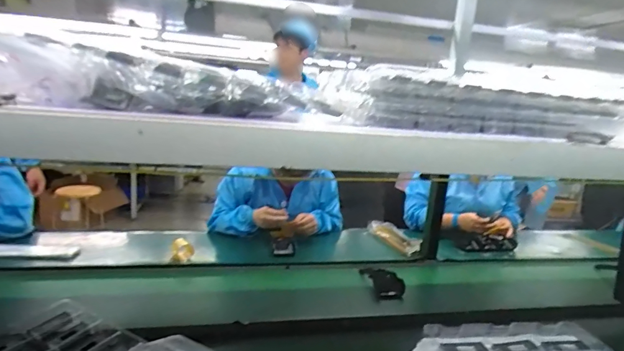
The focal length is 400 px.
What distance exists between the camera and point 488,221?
1.505 meters

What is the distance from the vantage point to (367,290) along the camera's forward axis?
1099 millimetres

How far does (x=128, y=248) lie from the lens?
1272mm

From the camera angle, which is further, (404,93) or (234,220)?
(234,220)

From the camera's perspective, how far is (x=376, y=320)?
0.950m

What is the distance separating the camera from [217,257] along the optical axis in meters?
1.292

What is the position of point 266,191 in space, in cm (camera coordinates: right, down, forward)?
(-16.2, 5.9, 143.6)

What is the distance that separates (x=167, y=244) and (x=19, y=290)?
400mm

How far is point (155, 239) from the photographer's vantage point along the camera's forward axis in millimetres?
1347

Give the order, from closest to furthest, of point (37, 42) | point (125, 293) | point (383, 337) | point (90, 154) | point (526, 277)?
point (90, 154)
point (37, 42)
point (383, 337)
point (125, 293)
point (526, 277)

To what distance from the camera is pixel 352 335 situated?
0.902 m

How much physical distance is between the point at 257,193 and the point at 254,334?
25.53 inches

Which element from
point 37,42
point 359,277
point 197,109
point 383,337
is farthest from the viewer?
point 359,277

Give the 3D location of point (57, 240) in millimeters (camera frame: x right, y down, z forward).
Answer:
(-841, 215, 1322)

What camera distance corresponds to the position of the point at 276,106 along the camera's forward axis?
62.2cm

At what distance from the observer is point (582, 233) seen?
1.913 meters

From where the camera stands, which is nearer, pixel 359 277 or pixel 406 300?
pixel 406 300

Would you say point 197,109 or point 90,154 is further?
point 197,109

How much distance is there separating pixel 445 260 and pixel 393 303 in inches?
14.89

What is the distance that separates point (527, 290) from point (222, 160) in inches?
46.10

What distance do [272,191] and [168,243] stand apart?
1.283ft

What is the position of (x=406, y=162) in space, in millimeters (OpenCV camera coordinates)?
(125, -18, 527)

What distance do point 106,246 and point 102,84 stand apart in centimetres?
90.5
